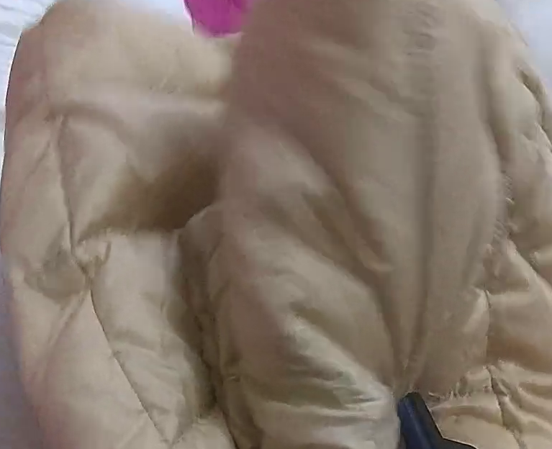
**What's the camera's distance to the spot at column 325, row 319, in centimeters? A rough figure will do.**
Relative to the camera, the spot at column 325, row 319 sits at a depth of 9 centimeters.

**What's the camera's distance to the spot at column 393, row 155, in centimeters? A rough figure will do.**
Relative to the camera, the spot at column 393, row 155 sits at a depth of 10 centimeters.

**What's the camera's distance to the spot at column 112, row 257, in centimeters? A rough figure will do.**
Relative to the camera, the spot at column 112, row 257 sits at a depth of 10 centimeters.

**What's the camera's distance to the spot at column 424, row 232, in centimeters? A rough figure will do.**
Relative to the camera, the spot at column 424, row 232 sits at a depth of 10 centimeters.

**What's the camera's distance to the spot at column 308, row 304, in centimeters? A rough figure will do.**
Relative to the camera, the spot at column 308, row 304 sits at a depth of 9 centimeters.

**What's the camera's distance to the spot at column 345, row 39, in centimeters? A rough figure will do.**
Relative to the camera, the spot at column 345, row 39 sits at a depth of 10 centimeters.

